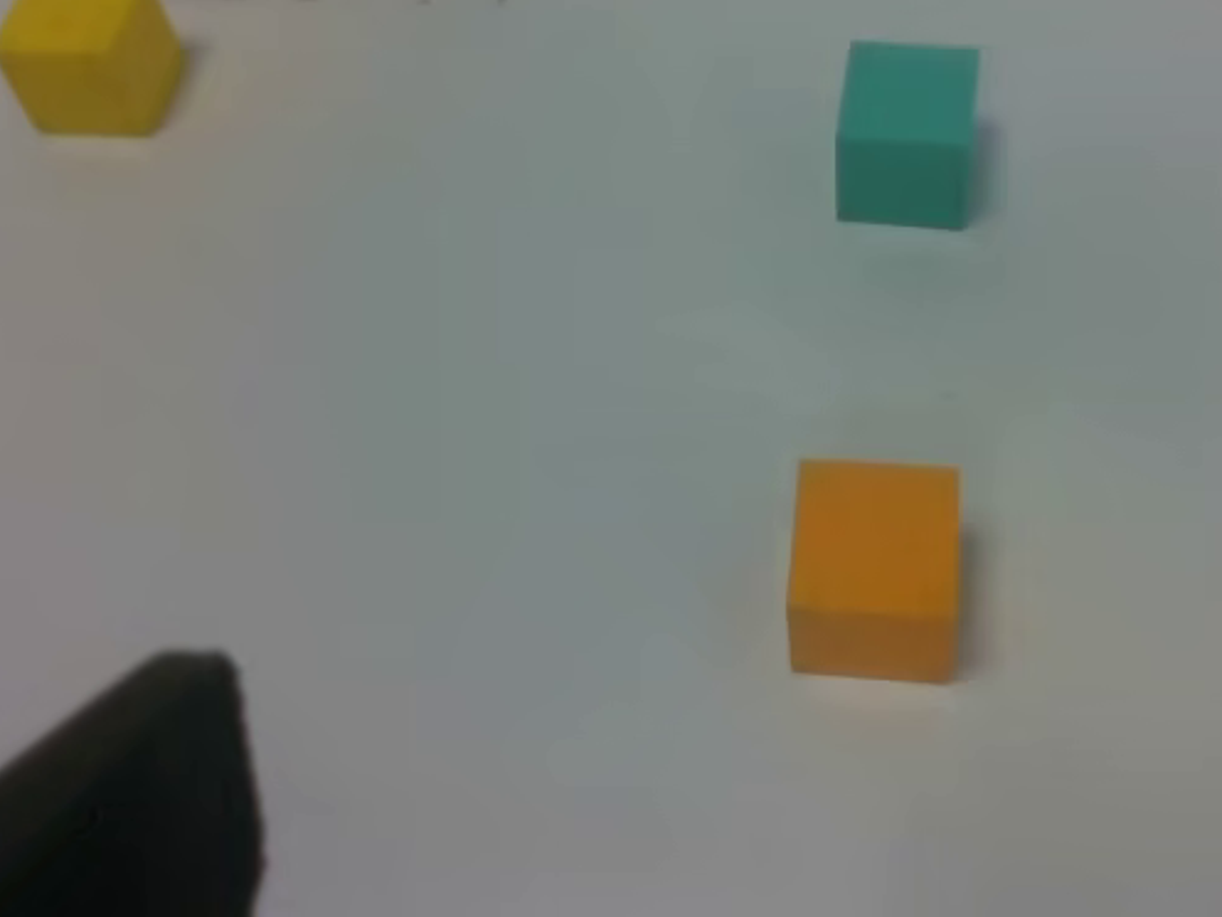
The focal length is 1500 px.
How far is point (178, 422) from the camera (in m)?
0.428
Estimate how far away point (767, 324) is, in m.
0.446
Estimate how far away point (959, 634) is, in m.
0.383
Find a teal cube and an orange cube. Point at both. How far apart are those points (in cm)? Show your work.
Teal cube: pixel (907, 134), depth ≈ 44.1 cm
Orange cube: pixel (875, 568), depth ≈ 35.6 cm
Offset across the image ≈ 11.5 cm
Depth offset = 44.1 − 35.6 = 8.5 cm
Distance = √(offset across the image² + depth offset²) = √(11.5² + 8.5²) = 14.3 cm
